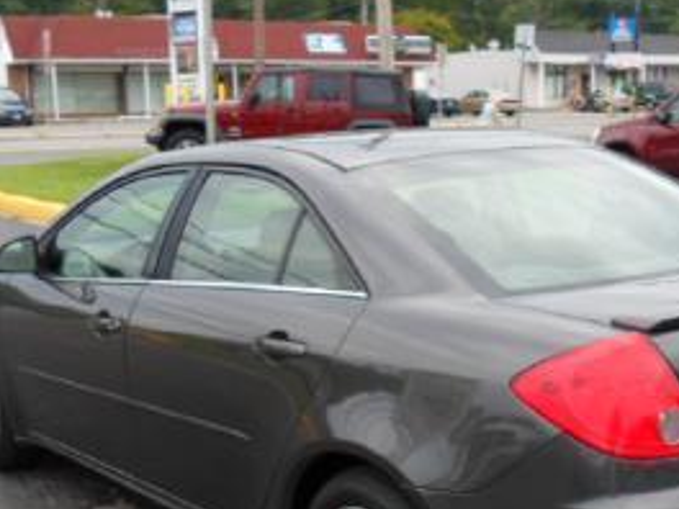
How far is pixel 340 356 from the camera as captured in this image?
3.36 meters

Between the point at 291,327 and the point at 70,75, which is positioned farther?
the point at 70,75

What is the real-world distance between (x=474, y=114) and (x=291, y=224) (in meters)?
62.2

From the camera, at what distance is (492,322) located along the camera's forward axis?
3077mm

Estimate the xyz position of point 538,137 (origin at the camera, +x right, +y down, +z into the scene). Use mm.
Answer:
(725, -428, 4531)

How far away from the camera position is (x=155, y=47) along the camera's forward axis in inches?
2413

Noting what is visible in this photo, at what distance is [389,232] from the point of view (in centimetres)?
353

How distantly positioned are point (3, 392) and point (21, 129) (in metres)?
43.0

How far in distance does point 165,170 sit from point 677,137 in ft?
39.2

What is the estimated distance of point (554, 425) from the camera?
2.78 metres

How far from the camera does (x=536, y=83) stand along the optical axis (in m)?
79.9

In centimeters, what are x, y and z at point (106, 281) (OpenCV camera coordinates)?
(-83, 10, 461)

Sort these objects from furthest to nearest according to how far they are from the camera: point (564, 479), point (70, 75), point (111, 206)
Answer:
point (70, 75)
point (111, 206)
point (564, 479)

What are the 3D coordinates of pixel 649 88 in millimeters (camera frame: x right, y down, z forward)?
(18912, -10200, 75603)

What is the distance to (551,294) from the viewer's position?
3285mm

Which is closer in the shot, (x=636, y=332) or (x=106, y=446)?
(x=636, y=332)

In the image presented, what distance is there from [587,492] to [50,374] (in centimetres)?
277

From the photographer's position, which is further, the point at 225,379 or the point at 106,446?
the point at 106,446

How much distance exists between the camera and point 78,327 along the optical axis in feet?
15.4

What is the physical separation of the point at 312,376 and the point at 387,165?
82 centimetres

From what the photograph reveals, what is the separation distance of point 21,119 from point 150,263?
154 feet

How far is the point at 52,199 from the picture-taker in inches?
641

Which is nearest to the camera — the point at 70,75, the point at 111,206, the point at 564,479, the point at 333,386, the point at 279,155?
the point at 564,479
